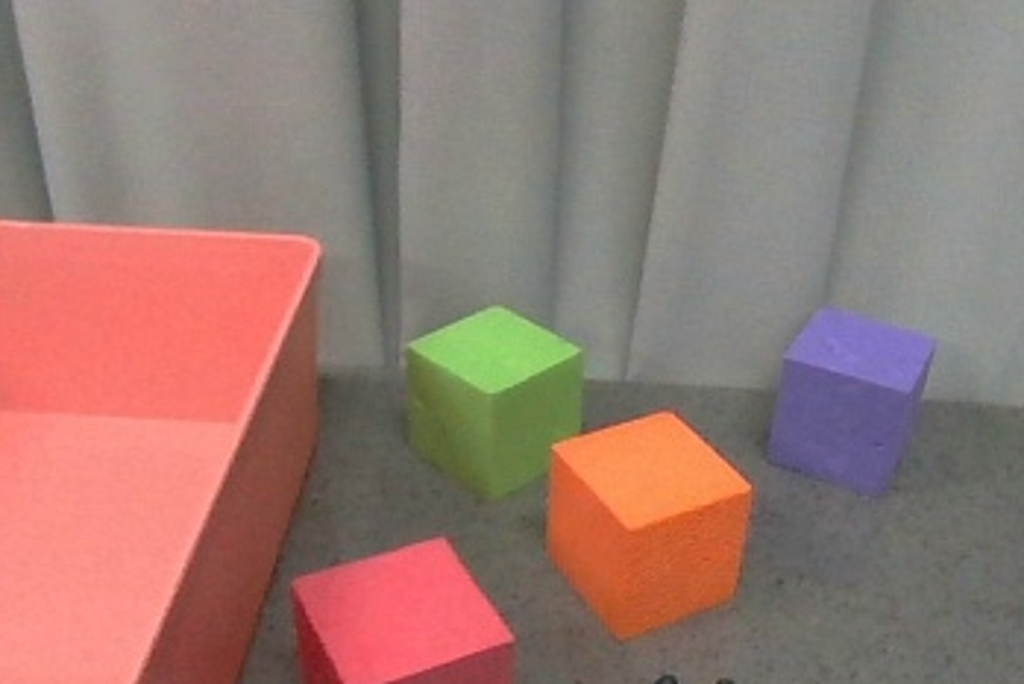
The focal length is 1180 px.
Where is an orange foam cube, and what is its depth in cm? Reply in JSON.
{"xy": [646, 509], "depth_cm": 46.0}
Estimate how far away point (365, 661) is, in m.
0.383
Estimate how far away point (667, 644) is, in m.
0.484
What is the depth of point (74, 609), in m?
0.483
